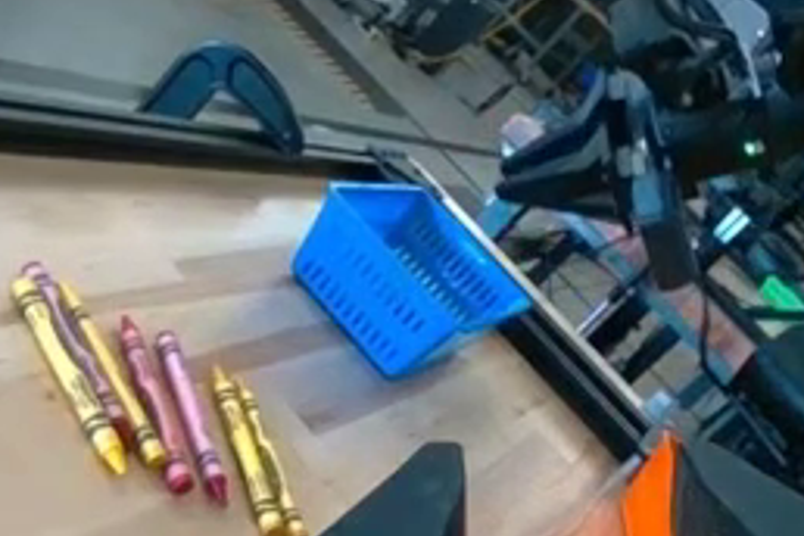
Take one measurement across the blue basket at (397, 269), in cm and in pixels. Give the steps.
Physical size ≈ 10.5 cm
Opposite edges: (329, 194), (459, 337)
Apparent size = √((459 − 329)² + (337 − 194)²) = 193 px
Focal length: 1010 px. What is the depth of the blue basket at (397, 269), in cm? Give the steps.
Distance from the camera = focal length × physical size / apparent size = 1010 × 10.5 / 193 = 54.9 cm
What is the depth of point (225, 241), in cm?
54.7
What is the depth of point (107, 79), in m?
2.77
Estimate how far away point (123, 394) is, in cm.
37.5
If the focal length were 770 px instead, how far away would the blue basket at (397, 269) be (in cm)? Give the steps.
Distance from the camera = focal length × physical size / apparent size = 770 × 10.5 / 193 = 41.9 cm
